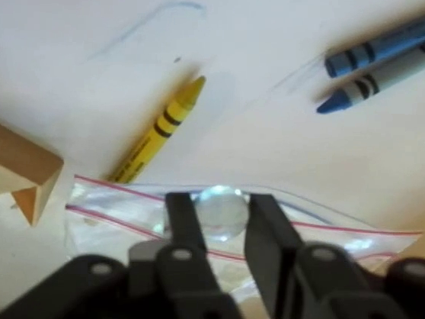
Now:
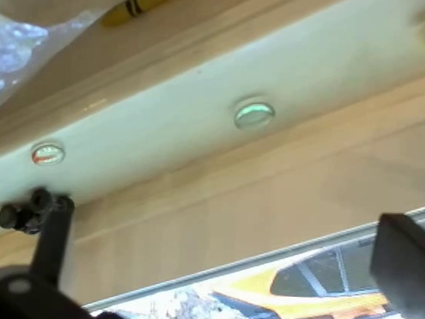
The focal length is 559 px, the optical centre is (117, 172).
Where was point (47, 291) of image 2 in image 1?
on the gripper
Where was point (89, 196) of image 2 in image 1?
out of view
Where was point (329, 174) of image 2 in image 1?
out of view
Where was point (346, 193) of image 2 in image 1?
out of view
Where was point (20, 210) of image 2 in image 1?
out of view
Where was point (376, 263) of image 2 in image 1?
on the gripper
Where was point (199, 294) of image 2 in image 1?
out of view
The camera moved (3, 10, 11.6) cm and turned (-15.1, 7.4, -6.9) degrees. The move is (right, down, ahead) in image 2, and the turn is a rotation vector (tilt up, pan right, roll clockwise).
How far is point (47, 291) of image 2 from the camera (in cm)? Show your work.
Match in image 1: it moves with the camera, so can't triangulate
Depth by eye ≈ 11.3 cm
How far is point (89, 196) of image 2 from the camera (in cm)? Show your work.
Match in image 1: out of view, so can't triangulate
Depth by eye ≈ 32.0 cm
